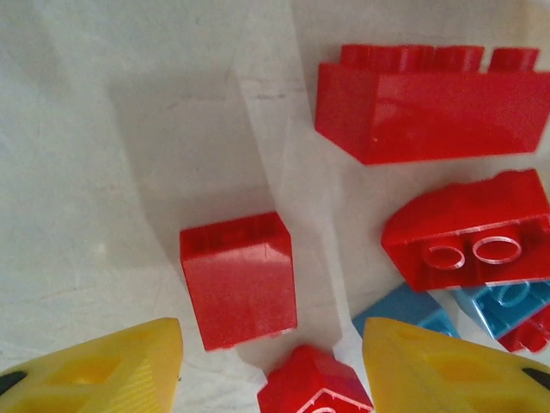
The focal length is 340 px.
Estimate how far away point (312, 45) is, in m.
0.09
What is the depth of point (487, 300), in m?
0.13
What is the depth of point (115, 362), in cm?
6.8
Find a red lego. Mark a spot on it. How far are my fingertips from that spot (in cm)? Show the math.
Where the fingertips would meet: at (272, 335), depth: about 9.3 cm
Red lego: at (239, 280), depth: about 9.8 cm
Ahead = object depth - fingertip depth = 9.8 - 9.3 = 0.5 cm
Right of the fingertips: about -1.0 cm
Down from the fingertips: about -1.4 cm
Distance = sqrt(ahead^2 + right^2 + down^2) = sqrt(0.5^2 + (-1.0)^2 + (-1.4)^2) = 1.8 cm
